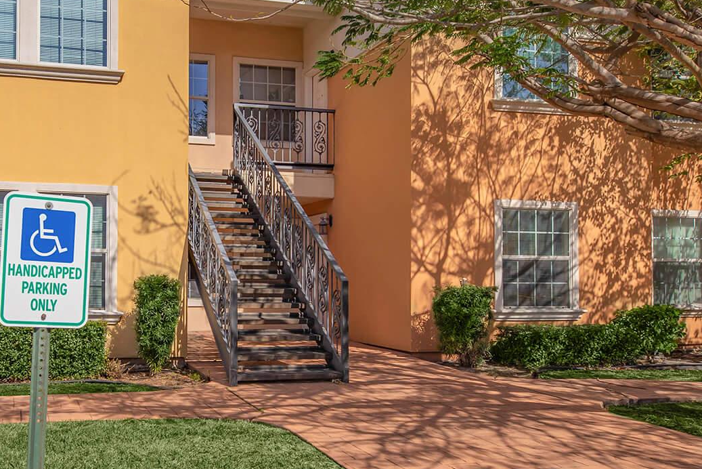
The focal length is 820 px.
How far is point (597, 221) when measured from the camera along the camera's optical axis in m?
14.4

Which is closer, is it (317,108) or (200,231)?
(200,231)

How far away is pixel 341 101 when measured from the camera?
1561 cm

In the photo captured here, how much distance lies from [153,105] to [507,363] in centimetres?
654

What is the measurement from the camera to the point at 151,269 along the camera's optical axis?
10.9 metres

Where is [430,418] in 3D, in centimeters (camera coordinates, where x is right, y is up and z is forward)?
(73, -181, 824)

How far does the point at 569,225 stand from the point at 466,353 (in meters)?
3.04

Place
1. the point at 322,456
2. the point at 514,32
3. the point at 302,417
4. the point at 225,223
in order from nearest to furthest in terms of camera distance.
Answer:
the point at 322,456 < the point at 302,417 < the point at 514,32 < the point at 225,223

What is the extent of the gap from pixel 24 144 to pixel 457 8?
588 cm

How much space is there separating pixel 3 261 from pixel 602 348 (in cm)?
1181

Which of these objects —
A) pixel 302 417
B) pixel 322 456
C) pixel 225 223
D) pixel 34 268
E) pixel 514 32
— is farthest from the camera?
pixel 225 223

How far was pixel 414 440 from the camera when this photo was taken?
7.19 metres

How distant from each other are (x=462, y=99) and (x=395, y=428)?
7.21 metres

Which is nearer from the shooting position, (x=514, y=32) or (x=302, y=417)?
(x=302, y=417)

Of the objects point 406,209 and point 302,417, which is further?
point 406,209

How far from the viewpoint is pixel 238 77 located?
15.8 meters

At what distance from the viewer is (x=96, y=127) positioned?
10699mm

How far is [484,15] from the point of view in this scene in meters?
7.59

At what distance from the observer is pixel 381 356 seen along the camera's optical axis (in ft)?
42.5

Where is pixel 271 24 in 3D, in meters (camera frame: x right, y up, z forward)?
(-1.60, 4.04, 15.87)

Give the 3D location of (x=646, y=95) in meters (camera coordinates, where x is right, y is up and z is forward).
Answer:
(2.44, 1.17, 7.56)

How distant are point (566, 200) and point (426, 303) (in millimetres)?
3028

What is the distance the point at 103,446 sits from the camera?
6.25 meters
